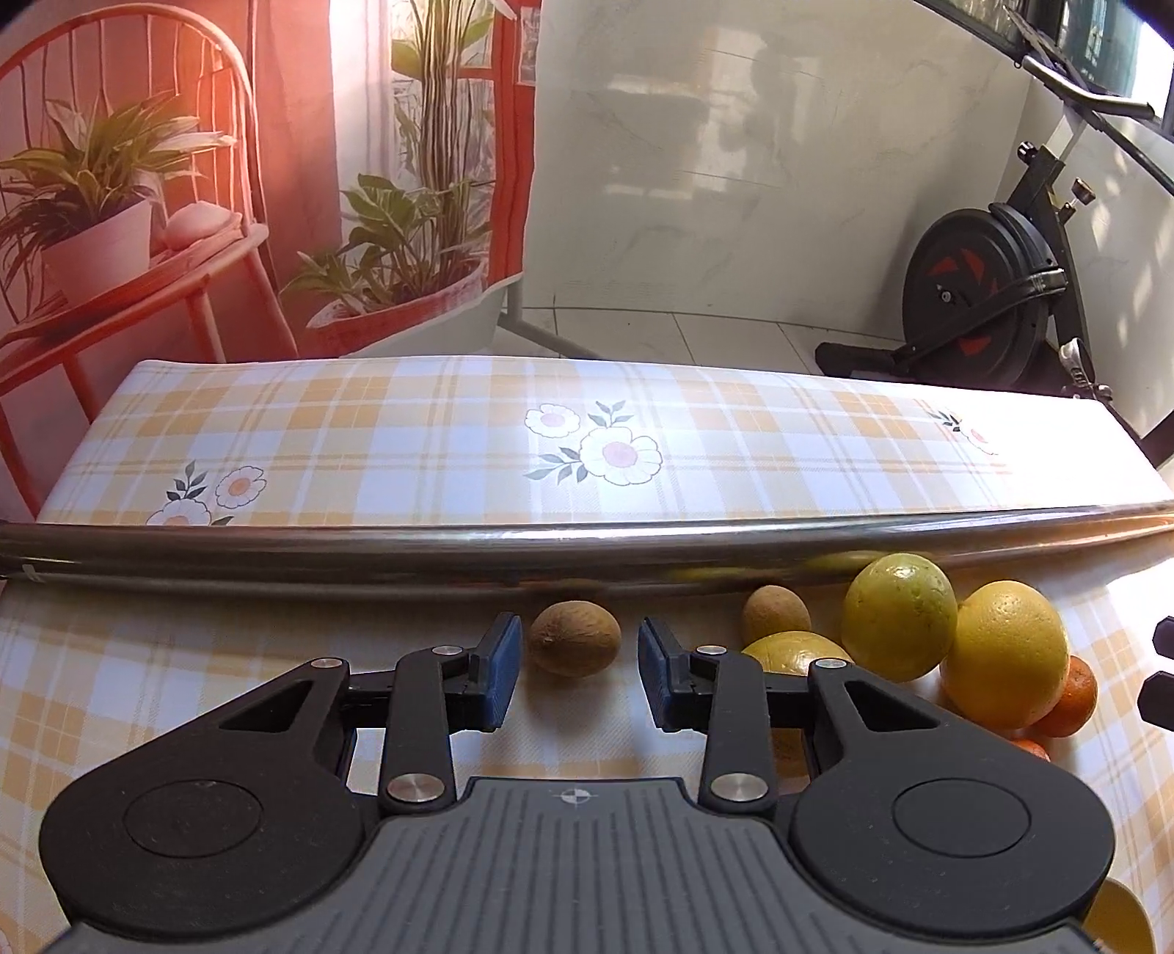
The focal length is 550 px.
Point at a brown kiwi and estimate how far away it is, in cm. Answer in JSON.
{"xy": [574, 637], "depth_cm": 16.7}
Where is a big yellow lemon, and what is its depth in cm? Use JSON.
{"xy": [1004, 654], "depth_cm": 14.5}
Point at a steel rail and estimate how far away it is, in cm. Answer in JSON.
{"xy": [588, 547], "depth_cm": 18.5}
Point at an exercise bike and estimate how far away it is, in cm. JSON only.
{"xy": [984, 294], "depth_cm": 88.2}
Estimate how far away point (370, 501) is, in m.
0.22
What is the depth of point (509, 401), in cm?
27.7
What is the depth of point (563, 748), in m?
0.16
